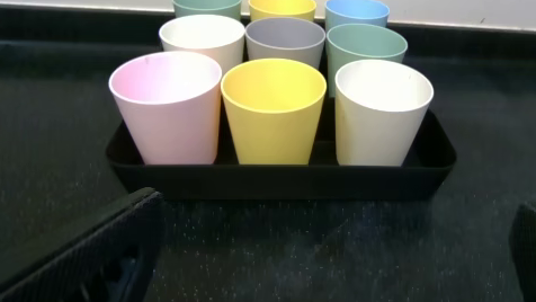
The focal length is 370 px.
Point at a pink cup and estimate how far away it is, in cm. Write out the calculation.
Pixel: (162, 83)
Edges: (165, 52), (165, 163)
Span in the image = 163 - 52 = 111 px
Real span ≈ 8.7 cm
Distance from the camera = focal length × real span / span in the image = 370 × 8.7 / 111 = 29.0 cm
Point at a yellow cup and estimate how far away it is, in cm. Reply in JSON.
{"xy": [273, 87], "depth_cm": 29.6}
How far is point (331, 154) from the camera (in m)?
0.330
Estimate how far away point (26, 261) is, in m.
0.063
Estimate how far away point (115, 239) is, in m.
0.078
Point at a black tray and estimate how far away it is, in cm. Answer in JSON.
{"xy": [225, 179], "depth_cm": 26.3}
